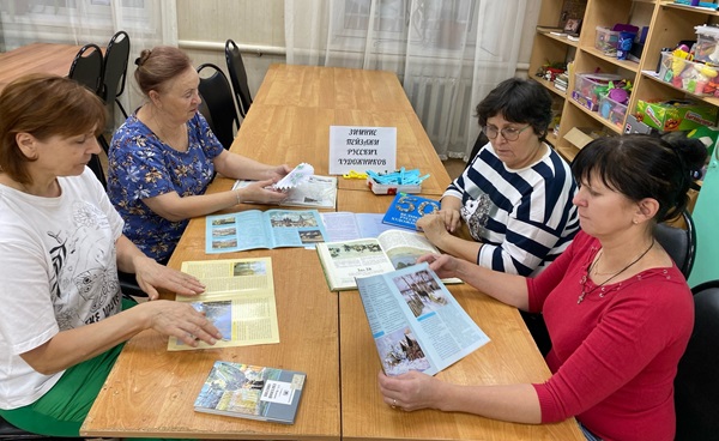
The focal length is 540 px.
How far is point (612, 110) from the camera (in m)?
3.03
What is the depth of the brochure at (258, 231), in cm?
164.4
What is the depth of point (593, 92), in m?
3.29
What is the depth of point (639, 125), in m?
2.74
